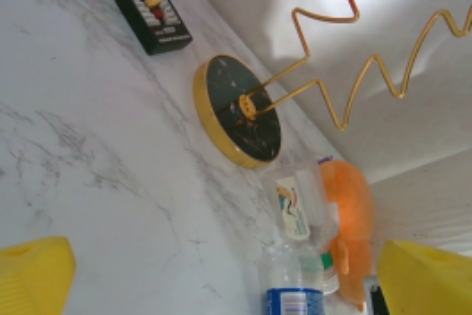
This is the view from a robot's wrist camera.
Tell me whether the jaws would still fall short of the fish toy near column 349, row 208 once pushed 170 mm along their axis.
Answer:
Yes.
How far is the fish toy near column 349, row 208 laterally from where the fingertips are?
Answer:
Right by 159 mm.
